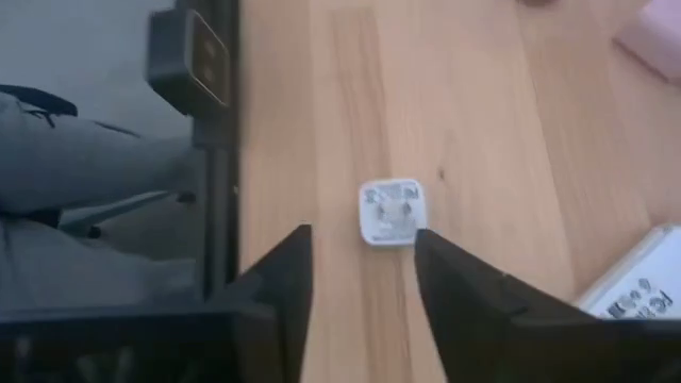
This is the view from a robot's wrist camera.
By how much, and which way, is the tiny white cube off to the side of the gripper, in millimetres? right by 15 mm
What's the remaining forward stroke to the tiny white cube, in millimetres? about 57 mm
